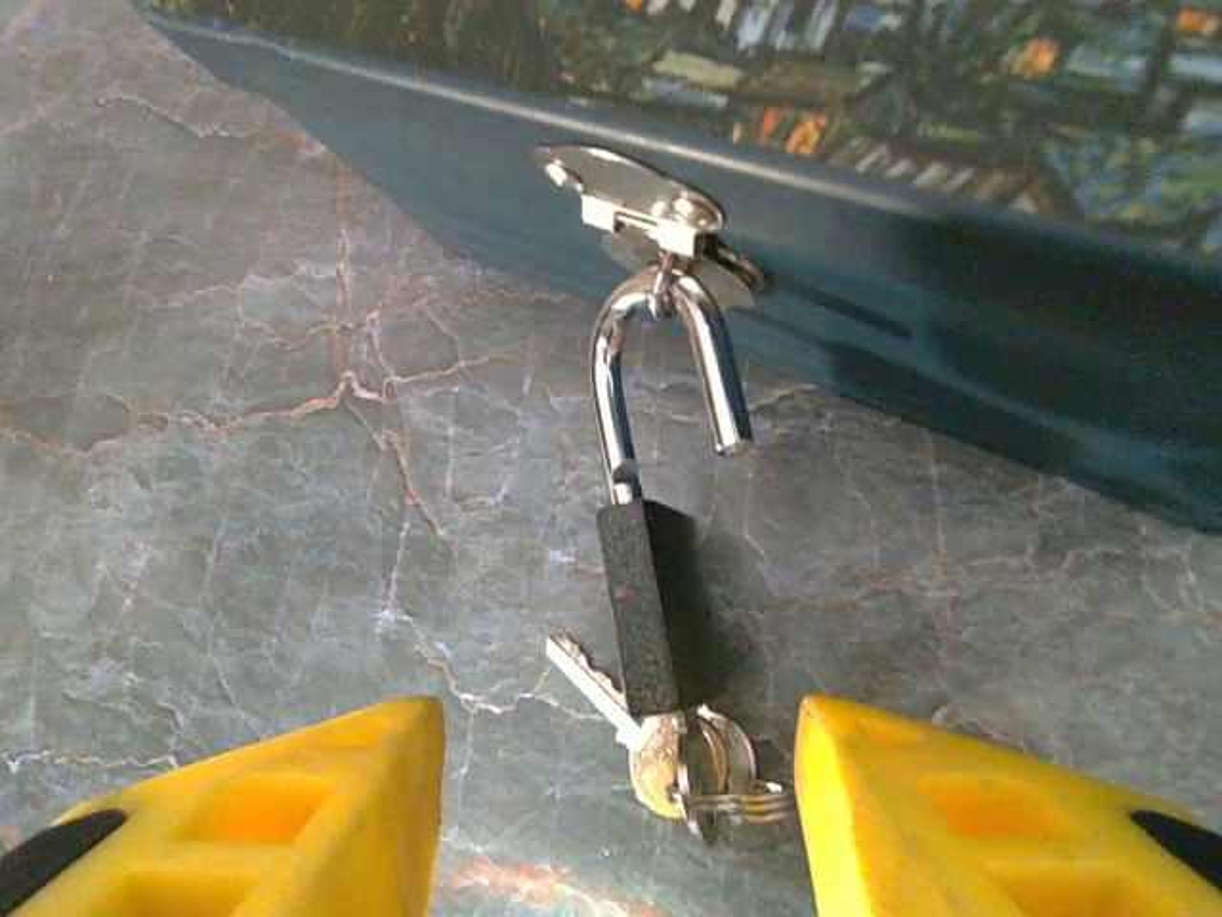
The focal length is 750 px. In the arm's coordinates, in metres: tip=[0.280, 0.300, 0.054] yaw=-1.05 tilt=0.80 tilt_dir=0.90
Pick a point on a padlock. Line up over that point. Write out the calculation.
Padlock: at (644, 595)
Spot straight below the gripper: (659, 723)
Gap right in the image: about 0.000 m
Gap up in the image: about 0.017 m
Image right, in the arm's axes = (cos(yaw), sin(yaw)) = (cos(-1.05), sin(-1.05)) = (0.498, -0.867)
Image up, in the arm's axes = (-sin(yaw), cos(yaw)) = (0.867, 0.498)
Move = gap right * image right + gap up * image up = 0.000 * (0.498, -0.867) + 0.017 * (0.867, 0.498) = (0.015, 0.008) m
Goal = tip + move = (0.280, 0.300) + (0.015, 0.008) = (0.295, 0.308) m
Distance to move = sqrt(0.015^2 + 0.008^2) = 0.017 m
Lined up before moving (within 0.02 m)? 0.017 < 0.02, so yes
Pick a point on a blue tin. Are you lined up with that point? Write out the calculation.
Blue tin: at (917, 325)
Spot straight below the gripper: (659, 723)
Gap right in the image: about 0.039 m
Gap up in the image: about 0.044 m
Image right, in the arm's axes = (cos(yaw), sin(yaw)) = (cos(-1.05), sin(-1.05)) = (0.498, -0.867)
Image up, in the arm's axes = (-sin(yaw), cos(yaw)) = (0.867, 0.498)
Move = gap right * image right + gap up * image up = 0.039 * (0.498, -0.867) + 0.044 * (0.867, 0.498) = (0.058, -0.012) m
Goal = tip + move = (0.280, 0.300) + (0.058, -0.012) = (0.338, 0.288) m
Distance to move = sqrt(0.058^2 + (-0.012)^2) = 0.059 m
Lined up (within 0.02 m)? 0.059 >= 0.02, so no
